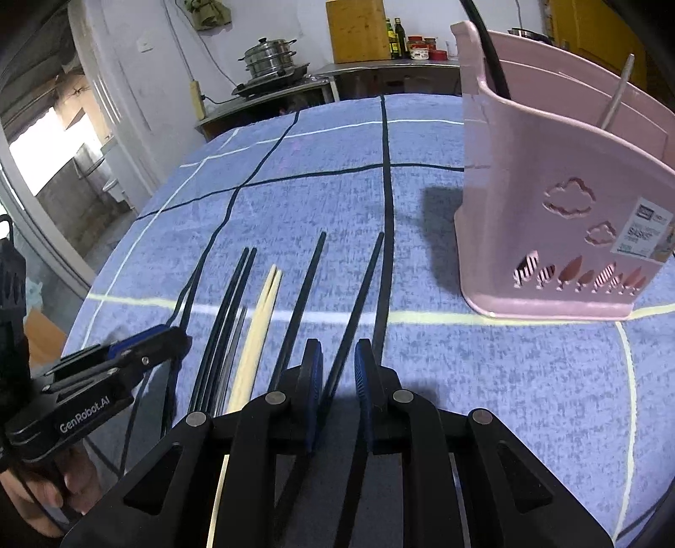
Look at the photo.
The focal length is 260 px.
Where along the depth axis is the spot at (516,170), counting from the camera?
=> It's 6.6 cm away.
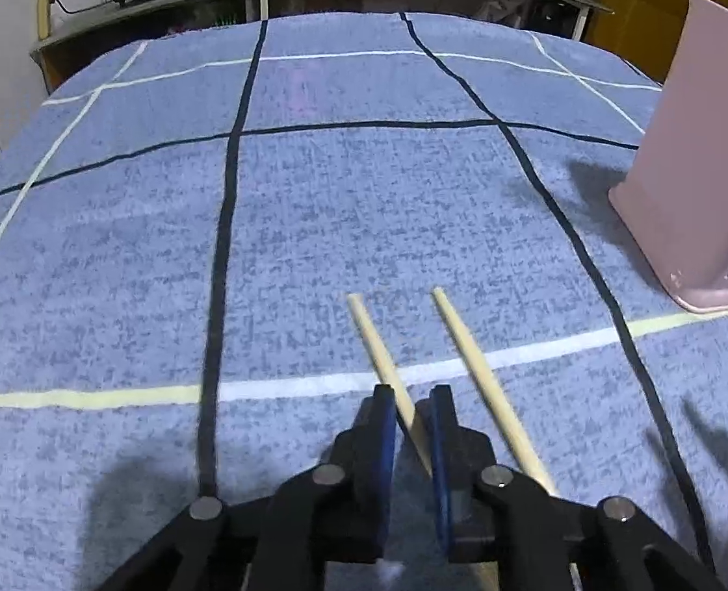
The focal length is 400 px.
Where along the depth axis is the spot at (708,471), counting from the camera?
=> It's 10.1 cm away.
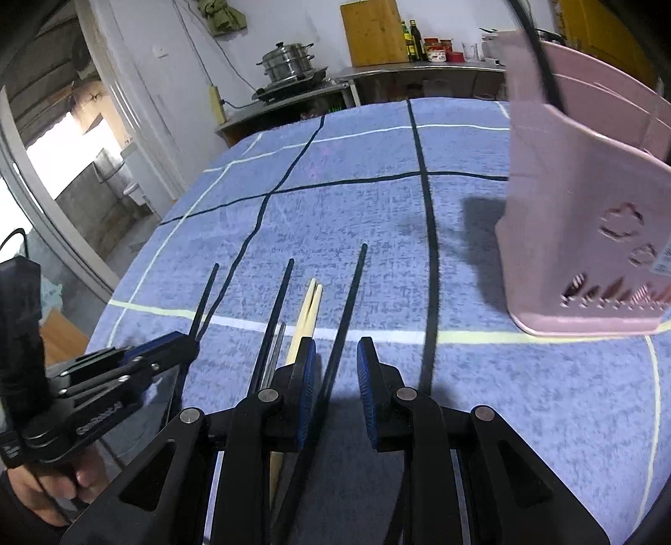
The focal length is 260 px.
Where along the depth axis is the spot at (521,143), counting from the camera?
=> It's 9.0 cm away.
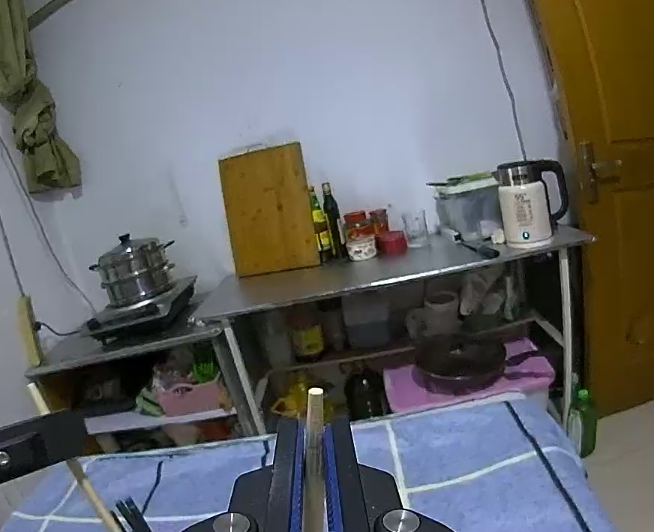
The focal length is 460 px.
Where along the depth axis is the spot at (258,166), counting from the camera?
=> It's 159.0 cm away.
